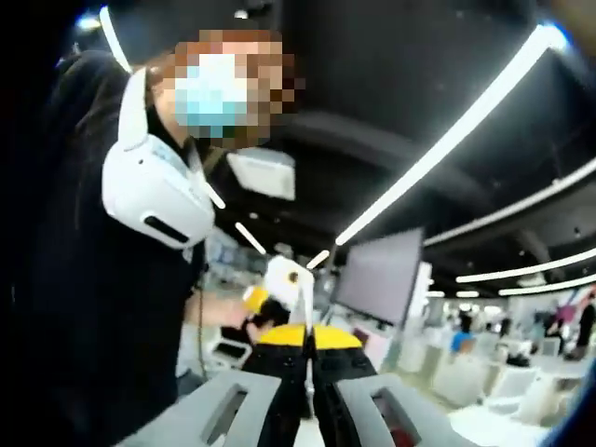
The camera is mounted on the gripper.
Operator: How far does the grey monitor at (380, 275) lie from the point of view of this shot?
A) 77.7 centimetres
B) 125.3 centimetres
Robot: A) 77.7 centimetres
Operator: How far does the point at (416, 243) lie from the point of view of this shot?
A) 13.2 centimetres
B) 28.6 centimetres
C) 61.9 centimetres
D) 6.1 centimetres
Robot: C) 61.9 centimetres
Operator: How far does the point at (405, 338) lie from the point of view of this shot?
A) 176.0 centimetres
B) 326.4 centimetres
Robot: B) 326.4 centimetres
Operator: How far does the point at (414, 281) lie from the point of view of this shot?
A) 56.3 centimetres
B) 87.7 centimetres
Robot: A) 56.3 centimetres
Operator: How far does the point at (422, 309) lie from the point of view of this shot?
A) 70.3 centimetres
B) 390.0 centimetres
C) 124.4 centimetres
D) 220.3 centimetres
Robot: B) 390.0 centimetres
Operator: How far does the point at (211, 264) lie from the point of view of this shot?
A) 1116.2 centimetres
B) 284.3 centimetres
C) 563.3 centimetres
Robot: C) 563.3 centimetres
